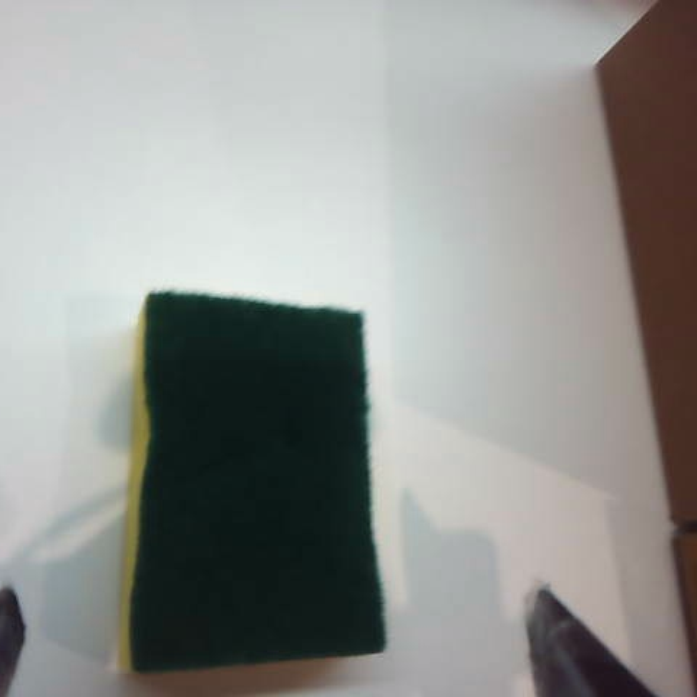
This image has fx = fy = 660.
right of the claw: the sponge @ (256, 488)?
nope
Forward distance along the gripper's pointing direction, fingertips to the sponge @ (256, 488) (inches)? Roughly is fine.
Roughly 3 inches.
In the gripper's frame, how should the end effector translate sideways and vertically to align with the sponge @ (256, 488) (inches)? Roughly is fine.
Left: 1 inch, down: 2 inches.
